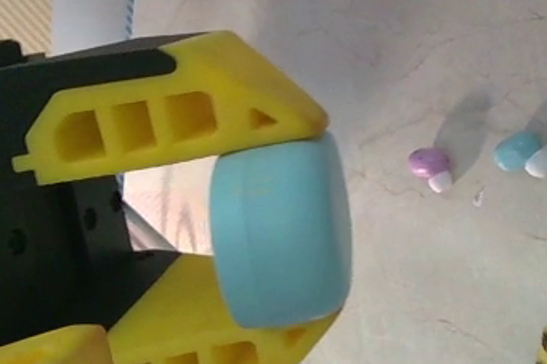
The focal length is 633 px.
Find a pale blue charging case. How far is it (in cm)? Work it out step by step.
Position in the image: (278, 231)
Edges: (267, 147), (297, 322)
Size in the image = √((297 - 267)² + (322 - 147)²) = 178 px
Real size ≈ 3.9 cm
Depth = focal length × real size / size in the image = 633 × 3.9 / 178 = 13.9 cm
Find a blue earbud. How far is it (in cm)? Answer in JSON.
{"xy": [520, 154], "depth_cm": 27.8}
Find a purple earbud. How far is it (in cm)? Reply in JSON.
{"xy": [427, 166], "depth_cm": 32.4}
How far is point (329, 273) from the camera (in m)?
0.133
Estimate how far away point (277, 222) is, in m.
0.130
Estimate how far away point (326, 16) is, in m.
0.414
